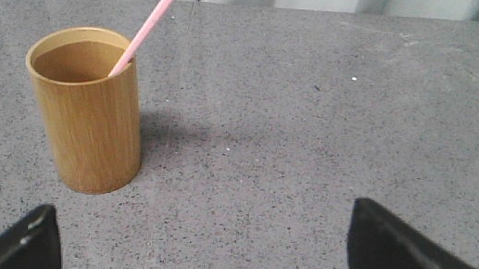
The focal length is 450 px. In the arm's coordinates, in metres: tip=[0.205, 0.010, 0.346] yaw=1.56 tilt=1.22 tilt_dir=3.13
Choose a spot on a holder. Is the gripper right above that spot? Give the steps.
Holder: at (88, 122)
Where the gripper would land: below the image
Gap right in the image ≈ -0.095 m
Gap up in the image ≈ 0.193 m
Image right, in the arm's axes = (cos(yaw), sin(yaw)) = (cos(1.56), sin(1.56)) = (0.011, 1.000)
Image up, in the arm's axes = (-sin(yaw), cos(yaw)) = (-1.000, 0.011)
Move = gap right × image right + gap up × image up = -0.095 × (0.011, 1.000) + 0.193 × (-1.000, 0.011) = (-0.194, -0.093) m
Target = tip + move = (0.205, 0.010) + (-0.194, -0.093) = (0.011, -0.083) m
Length of the move = √((-0.194)² + (-0.093)²) = 0.215 m
Lined up (within 0.02 m)? 0.215 ≥ 0.02, so no
